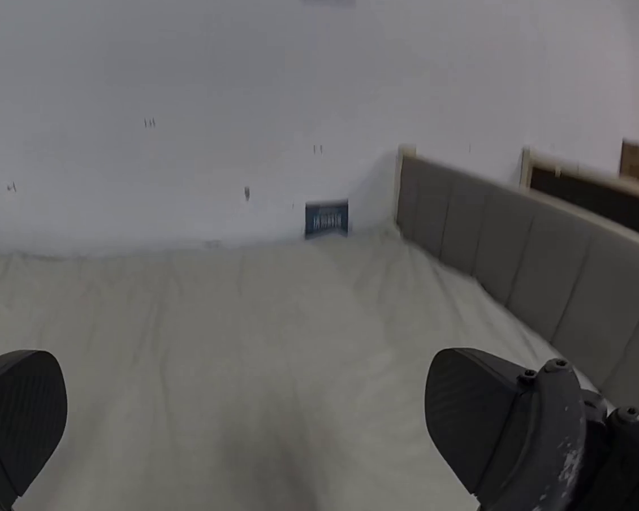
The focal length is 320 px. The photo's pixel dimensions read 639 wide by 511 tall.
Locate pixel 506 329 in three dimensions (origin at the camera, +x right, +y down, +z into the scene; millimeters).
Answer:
(425, 180, 656)

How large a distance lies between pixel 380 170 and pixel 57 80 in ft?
4.308

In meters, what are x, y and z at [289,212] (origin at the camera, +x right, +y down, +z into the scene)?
(-0.116, -0.164, 1.230)

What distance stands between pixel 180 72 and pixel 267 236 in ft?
2.299

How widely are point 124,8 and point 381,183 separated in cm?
120.7

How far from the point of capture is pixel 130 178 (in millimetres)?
995

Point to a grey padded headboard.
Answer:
[557,278]

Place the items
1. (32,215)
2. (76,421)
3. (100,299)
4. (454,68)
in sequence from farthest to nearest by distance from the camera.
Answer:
1. (454,68)
2. (32,215)
3. (100,299)
4. (76,421)

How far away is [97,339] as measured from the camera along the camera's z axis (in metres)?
0.594

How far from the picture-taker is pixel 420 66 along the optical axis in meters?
1.136

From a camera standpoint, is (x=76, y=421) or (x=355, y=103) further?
(x=355, y=103)

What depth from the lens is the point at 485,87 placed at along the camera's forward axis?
49.62 inches

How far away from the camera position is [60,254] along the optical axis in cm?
102.0

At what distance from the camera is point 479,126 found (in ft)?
4.361

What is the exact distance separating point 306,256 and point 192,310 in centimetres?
43.6

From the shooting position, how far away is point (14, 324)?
1.817 feet

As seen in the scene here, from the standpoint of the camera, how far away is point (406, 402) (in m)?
0.543
